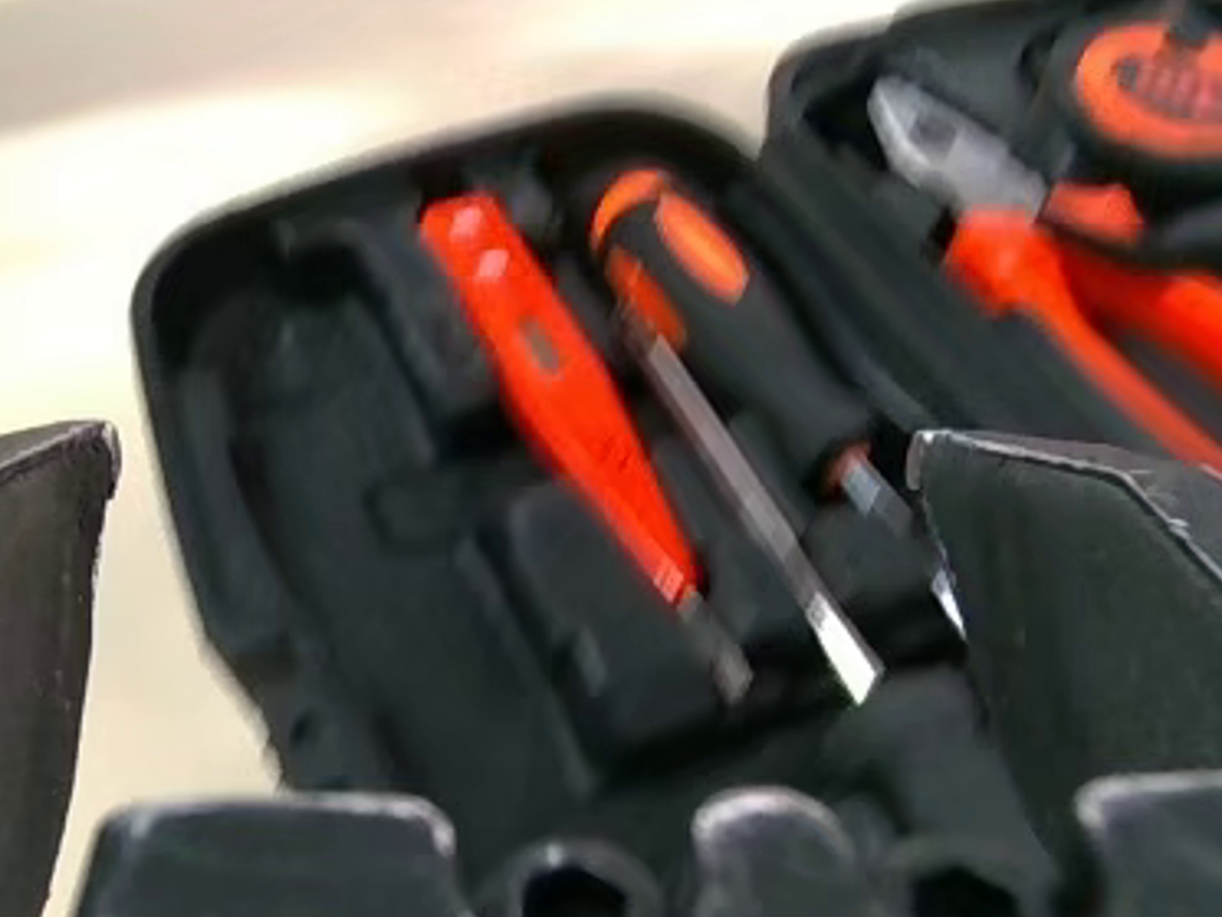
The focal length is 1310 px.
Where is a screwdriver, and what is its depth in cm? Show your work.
Position in the image: (566, 409)
Edge pixels: (553, 467), (632, 427)
Span in the image = sqrt((632 - 553)**2 + (467 - 427)**2) = 89 px
Physical span ~ 1.7 cm
Depth = focal length * physical span / span in the image = 1310 * 1.7 / 89 = 25.0 cm
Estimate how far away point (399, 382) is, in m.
0.264
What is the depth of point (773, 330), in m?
0.252
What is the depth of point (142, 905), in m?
0.048
